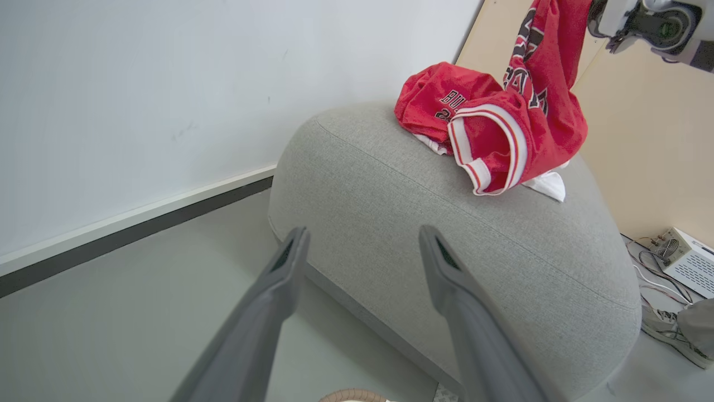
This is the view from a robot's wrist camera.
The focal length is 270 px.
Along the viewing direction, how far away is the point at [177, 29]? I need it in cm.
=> From the lens, the point at [177, 29] is about 38.1 cm away.
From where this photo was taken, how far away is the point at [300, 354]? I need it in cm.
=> Measured from the camera, the point at [300, 354] is 45.5 cm away.
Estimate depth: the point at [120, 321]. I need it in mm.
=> The point at [120, 321] appears at a camera distance of 403 mm.
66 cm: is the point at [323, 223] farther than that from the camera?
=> no
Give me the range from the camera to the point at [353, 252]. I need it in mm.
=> Along the camera's viewing axis, the point at [353, 252] is 399 mm out.
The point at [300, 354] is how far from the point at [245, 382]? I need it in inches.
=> The straight-line distance between the point at [245, 382] and the point at [300, 354] is 17.7 in.
